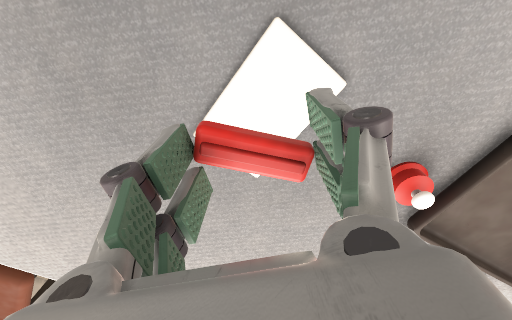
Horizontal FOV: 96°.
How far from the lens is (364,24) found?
0.20 metres

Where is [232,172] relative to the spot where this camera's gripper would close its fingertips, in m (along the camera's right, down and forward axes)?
(-0.027, 0.016, 0.149)

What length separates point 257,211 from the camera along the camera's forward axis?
308mm

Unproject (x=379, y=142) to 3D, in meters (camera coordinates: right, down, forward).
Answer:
(0.039, -0.005, 0.072)

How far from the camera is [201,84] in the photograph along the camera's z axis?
22.7 centimetres

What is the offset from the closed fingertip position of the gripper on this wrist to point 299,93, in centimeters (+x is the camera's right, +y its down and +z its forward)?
(4.4, -6.4, 9.6)

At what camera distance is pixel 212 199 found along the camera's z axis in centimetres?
29.8

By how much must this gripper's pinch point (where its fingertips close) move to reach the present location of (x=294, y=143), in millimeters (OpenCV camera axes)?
(23, -8, 1)

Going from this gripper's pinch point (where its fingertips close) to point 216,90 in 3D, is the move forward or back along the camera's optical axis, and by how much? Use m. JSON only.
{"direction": "forward", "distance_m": 0.101}

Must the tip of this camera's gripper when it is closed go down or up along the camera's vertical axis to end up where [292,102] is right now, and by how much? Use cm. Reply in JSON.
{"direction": "up", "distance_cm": 5.6}

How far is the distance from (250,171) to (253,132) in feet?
0.07

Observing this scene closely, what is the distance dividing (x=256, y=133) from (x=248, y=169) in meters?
0.02

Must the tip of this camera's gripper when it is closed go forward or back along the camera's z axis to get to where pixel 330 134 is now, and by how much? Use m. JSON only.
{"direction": "back", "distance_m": 0.038}

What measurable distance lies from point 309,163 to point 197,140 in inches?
2.51

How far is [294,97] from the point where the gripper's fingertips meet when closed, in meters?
0.12

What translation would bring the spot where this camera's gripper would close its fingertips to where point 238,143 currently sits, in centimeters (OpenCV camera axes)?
(-0.8, -0.8, -0.4)

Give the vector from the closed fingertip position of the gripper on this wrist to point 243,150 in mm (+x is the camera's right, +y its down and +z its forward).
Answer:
(-5, -4, -3)

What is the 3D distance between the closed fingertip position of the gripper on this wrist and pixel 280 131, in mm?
122

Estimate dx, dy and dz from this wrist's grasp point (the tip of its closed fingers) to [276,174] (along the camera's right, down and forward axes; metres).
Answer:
(0.013, 0.010, 0.006)

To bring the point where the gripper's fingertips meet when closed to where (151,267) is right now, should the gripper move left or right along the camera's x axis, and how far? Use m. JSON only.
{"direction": "left", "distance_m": 0.031}
